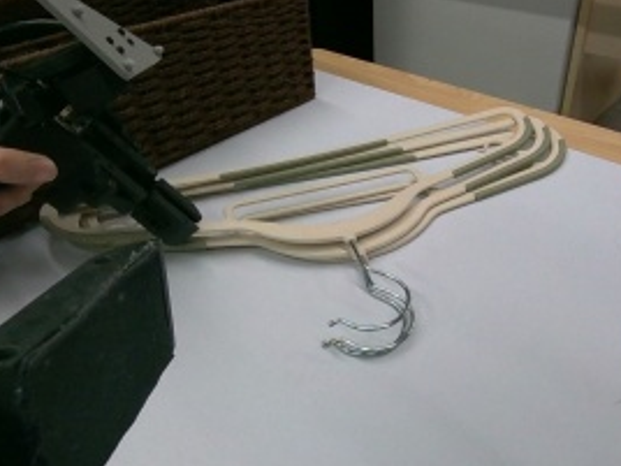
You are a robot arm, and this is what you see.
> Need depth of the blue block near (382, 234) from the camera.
I don't see any blue block in this image.
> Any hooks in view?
Yep
